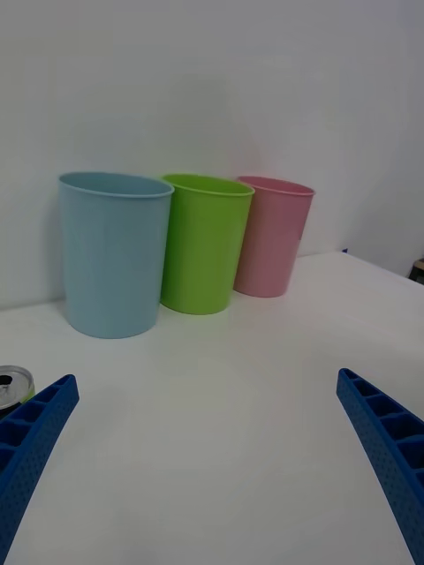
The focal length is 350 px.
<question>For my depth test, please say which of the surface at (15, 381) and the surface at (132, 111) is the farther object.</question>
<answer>The surface at (132, 111)</answer>
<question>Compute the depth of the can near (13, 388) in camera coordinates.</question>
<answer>Roughly 287mm</answer>
